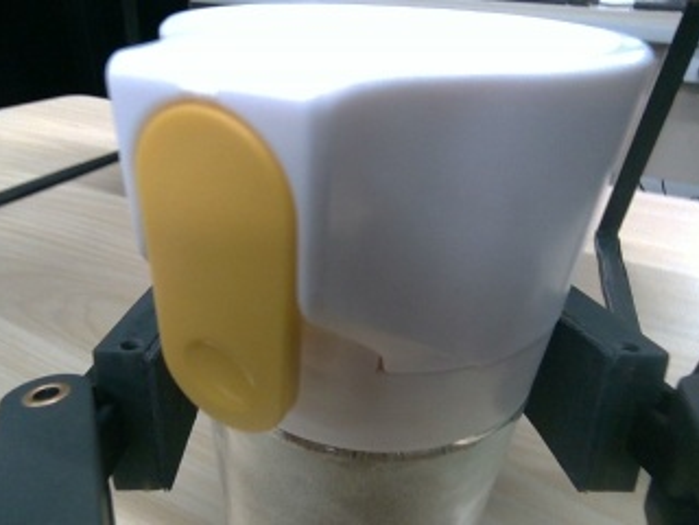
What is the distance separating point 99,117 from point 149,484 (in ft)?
2.250

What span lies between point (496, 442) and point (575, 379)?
0.017 metres

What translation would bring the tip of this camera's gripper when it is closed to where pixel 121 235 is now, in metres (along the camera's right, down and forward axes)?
(-0.176, -0.028, 0.240)

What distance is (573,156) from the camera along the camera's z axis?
54mm

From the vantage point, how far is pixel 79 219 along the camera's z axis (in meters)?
0.368

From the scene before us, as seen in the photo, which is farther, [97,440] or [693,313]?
[693,313]

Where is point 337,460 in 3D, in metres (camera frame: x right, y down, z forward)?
(-0.002, 0.030, 0.071)

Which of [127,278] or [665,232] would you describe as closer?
[127,278]

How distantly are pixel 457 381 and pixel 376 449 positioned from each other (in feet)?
0.052

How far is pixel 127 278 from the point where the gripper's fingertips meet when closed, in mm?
240

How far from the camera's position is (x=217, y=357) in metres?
0.059

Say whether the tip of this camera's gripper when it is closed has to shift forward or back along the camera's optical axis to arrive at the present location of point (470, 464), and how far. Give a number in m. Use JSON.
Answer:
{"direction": "back", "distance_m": 0.034}

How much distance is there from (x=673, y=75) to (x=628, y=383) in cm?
37.6

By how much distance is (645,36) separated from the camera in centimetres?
135.1

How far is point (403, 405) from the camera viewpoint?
6.6 cm

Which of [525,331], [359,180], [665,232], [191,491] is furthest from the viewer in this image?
[665,232]

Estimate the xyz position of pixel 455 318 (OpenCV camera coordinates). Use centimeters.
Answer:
(1.3, 0.7, 5.9)

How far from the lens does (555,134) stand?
0.051 metres

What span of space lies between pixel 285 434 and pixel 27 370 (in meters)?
0.219

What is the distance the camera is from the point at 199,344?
5.9cm

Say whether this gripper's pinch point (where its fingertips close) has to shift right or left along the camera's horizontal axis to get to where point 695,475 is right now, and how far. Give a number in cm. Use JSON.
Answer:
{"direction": "right", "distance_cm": 4.3}

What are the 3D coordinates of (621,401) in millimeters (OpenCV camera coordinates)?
(42, 22, 77)

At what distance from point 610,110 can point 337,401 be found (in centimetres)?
4.8

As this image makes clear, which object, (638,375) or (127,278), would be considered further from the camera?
(127,278)

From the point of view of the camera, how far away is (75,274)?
301mm

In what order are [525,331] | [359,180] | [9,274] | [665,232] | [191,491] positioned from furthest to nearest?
[665,232] > [9,274] > [191,491] > [525,331] > [359,180]

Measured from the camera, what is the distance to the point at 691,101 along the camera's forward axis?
1413mm
